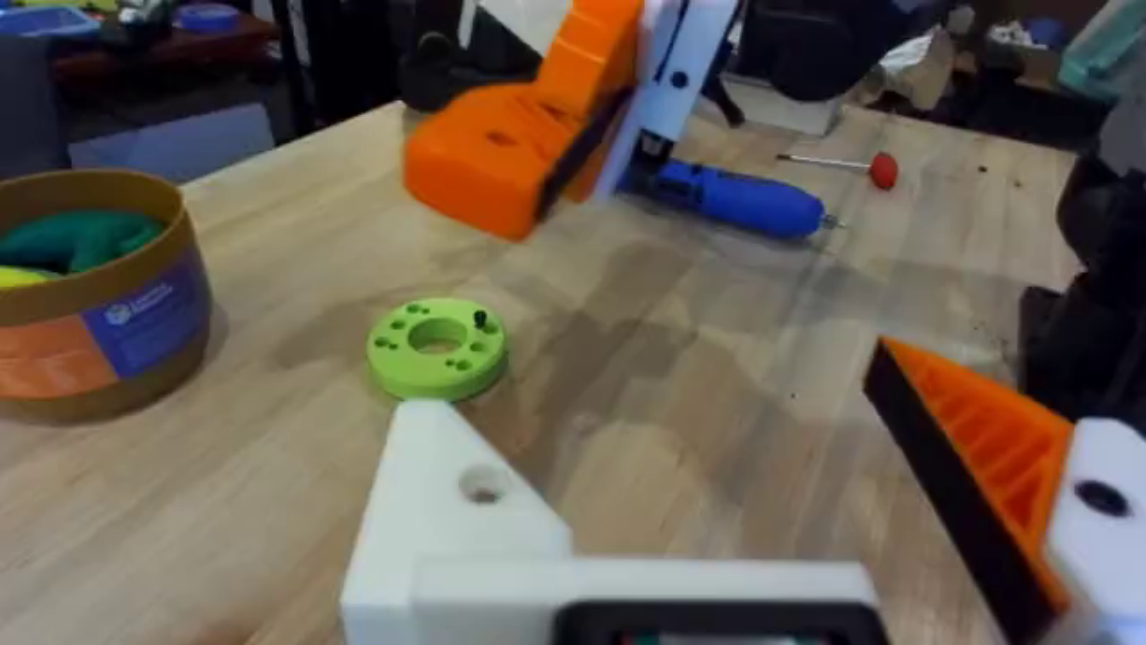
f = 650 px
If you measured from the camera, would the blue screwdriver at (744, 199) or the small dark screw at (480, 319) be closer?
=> the small dark screw
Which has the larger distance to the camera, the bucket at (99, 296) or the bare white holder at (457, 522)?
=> the bucket
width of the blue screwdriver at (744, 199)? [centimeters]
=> 4.5 centimeters
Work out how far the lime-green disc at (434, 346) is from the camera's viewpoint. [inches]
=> 17.3 inches
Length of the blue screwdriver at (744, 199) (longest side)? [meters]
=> 0.158 meters
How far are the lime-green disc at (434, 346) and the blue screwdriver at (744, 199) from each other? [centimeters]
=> 30.3 centimeters
